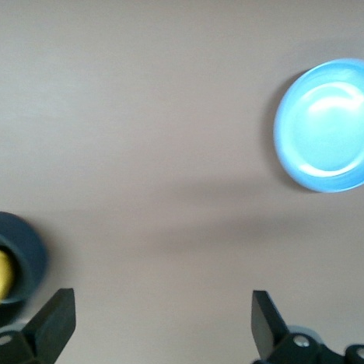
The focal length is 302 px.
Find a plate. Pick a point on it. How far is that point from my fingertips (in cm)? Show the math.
Where the fingertips would meet: pixel (166, 297), depth ≈ 16.4 cm
Plate: pixel (338, 125), depth ≈ 47.5 cm
Ahead = object depth − fingertip depth = 47.5 − 16.4 = 31.1 cm
Right of the fingertips ≈ 25.3 cm
Down from the fingertips ≈ -15.9 cm
Straight-line distance = √(ahead² + right² + down²) = √(31.1² + 25.3² + (-15.9)²) = 43.1 cm
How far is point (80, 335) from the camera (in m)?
0.507
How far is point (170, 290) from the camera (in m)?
0.506
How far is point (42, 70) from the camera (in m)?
0.435
